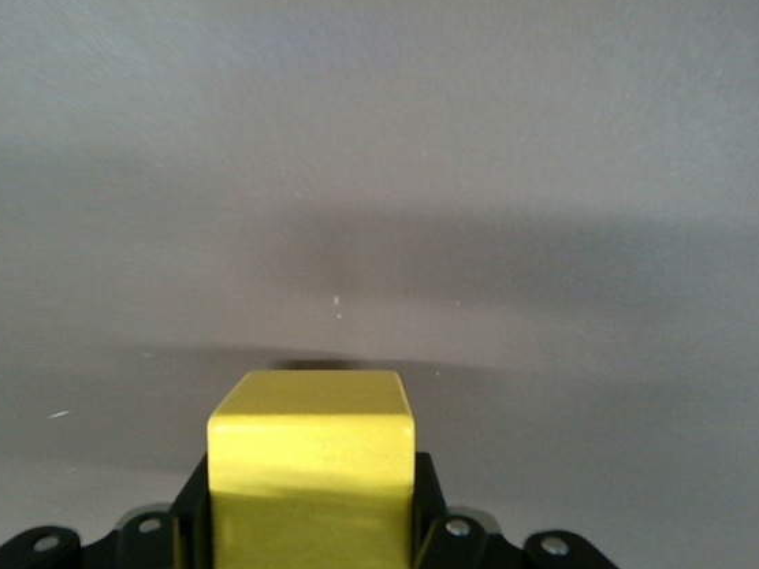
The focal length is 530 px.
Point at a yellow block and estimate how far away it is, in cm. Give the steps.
Pixel: (308, 447)
Edges: (209, 488), (412, 488)
Size in the image = 412 - 209 = 203 px
Physical size ≈ 5.1 cm
Depth = focal length × physical size / size in the image = 530 × 5.1 / 203 = 13.3 cm
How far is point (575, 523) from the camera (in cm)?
21.2
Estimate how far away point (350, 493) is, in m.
0.134
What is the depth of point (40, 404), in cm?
19.3
